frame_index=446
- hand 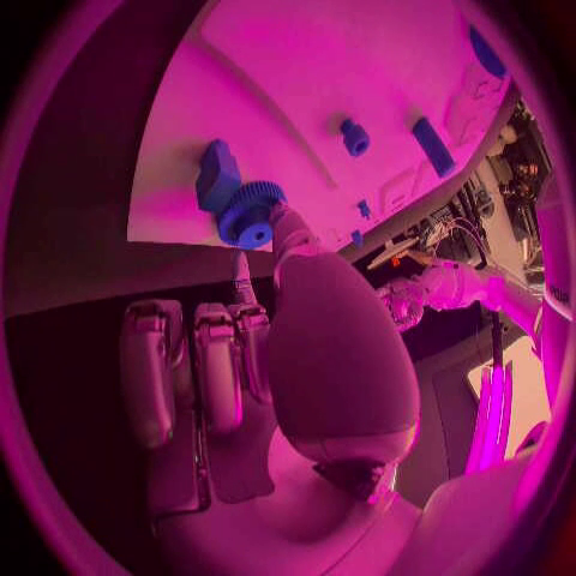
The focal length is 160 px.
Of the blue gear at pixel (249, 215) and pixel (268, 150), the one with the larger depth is the blue gear at pixel (249, 215).
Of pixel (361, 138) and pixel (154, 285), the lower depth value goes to pixel (361, 138).
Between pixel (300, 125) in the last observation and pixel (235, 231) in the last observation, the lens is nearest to pixel (300, 125) in the last observation.
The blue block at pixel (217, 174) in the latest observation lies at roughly 57 millimetres from the camera.
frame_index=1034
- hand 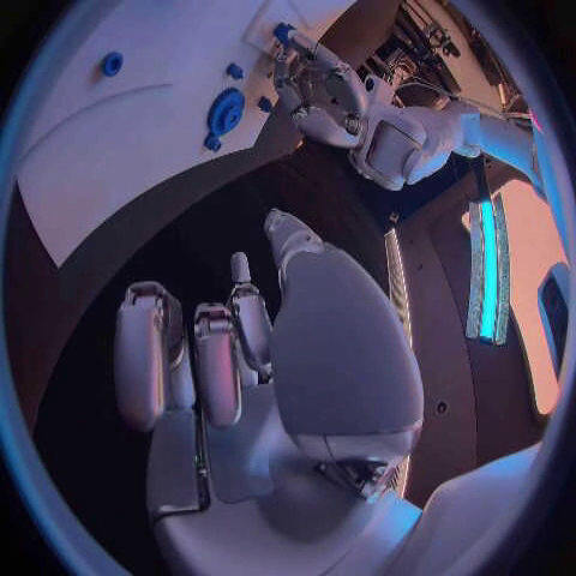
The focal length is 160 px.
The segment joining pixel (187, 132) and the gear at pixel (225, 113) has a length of 53 millimetres.
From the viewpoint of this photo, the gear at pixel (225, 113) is 156 millimetres away.
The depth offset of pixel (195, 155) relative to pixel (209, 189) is -127 millimetres.
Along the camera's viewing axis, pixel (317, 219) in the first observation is 188 millimetres out.
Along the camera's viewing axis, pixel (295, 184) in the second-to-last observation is 117 millimetres out.
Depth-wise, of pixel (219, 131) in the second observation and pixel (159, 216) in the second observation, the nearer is pixel (219, 131) in the second observation.
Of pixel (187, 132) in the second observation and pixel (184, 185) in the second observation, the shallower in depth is pixel (187, 132) in the second observation.
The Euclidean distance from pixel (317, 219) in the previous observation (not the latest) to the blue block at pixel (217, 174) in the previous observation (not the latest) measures 150 millimetres.
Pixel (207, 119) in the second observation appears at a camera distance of 152 millimetres.
